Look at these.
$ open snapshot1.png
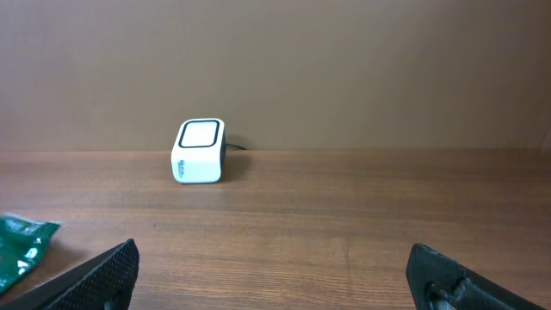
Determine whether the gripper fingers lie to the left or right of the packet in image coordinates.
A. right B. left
A. right
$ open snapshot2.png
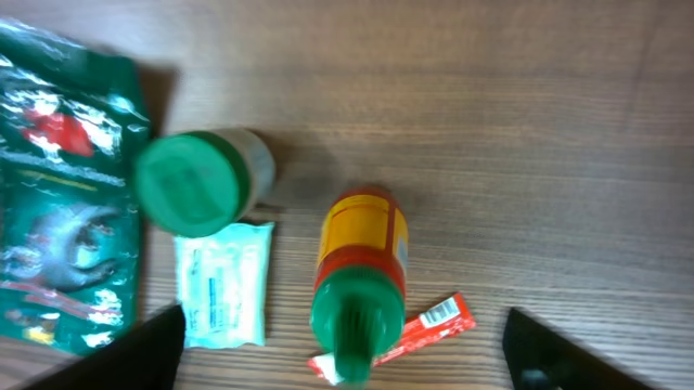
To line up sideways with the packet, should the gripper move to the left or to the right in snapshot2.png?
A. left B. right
A. left
